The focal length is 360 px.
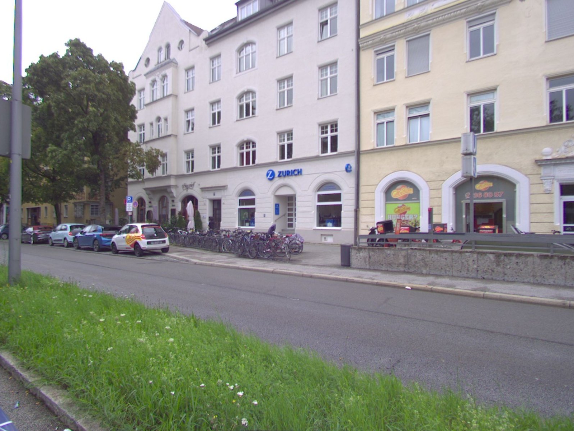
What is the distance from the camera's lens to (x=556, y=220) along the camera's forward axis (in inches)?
613

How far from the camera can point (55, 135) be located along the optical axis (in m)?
23.8

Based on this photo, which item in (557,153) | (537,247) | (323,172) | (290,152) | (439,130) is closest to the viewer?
(537,247)

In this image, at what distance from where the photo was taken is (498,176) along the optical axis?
673 inches

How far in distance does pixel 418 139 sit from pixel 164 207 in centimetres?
2357

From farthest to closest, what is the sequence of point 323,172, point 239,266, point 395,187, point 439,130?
point 323,172 → point 395,187 → point 439,130 → point 239,266

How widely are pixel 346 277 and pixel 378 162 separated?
37.1 ft

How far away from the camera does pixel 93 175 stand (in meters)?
24.8

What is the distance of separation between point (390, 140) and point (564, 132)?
7.26m

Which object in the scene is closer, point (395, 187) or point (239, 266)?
point (239, 266)

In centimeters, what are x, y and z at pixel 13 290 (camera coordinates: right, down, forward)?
(-450, 119, 556)

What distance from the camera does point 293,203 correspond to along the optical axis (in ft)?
82.8

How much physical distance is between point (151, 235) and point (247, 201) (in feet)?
41.1

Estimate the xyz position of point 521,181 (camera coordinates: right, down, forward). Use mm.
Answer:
(10061, -1445, 16285)

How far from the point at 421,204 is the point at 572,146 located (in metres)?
6.17

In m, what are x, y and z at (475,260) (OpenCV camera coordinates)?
(4.86, 1.13, 9.72)

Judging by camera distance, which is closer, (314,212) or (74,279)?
(74,279)

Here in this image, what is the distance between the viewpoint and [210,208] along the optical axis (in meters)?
28.7

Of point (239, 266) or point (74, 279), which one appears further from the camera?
point (239, 266)

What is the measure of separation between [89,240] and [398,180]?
17.6 m

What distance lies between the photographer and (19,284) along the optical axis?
605cm

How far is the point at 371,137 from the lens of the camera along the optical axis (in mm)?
20372

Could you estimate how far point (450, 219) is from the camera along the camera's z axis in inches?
705
